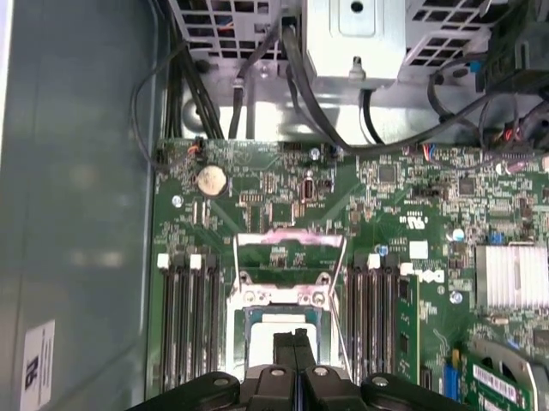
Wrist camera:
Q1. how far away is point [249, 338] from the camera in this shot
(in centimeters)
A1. 22 centimeters

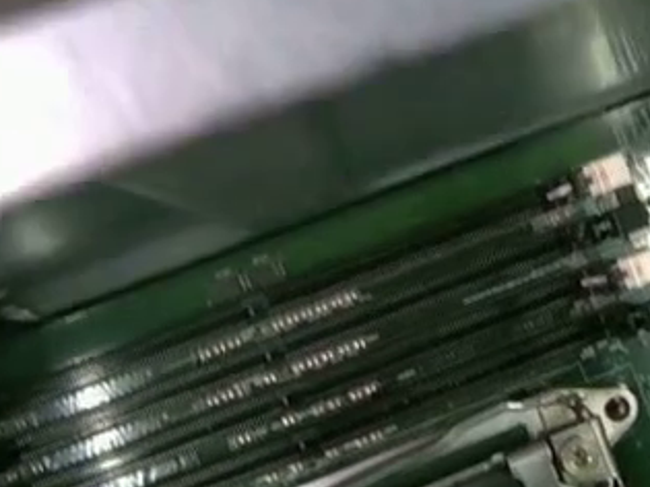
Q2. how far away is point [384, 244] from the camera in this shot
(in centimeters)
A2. 18 centimeters

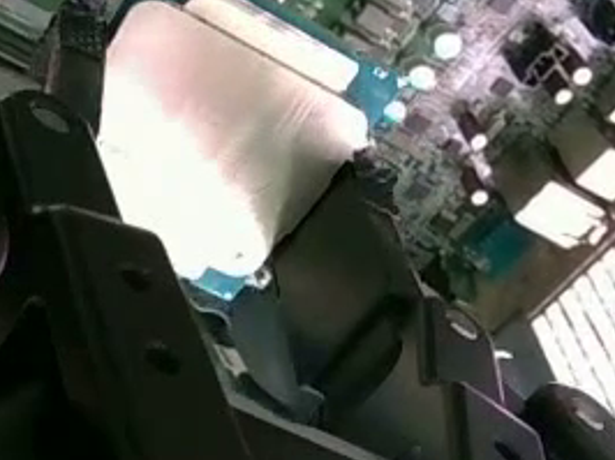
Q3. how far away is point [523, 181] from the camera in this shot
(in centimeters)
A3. 30 centimeters

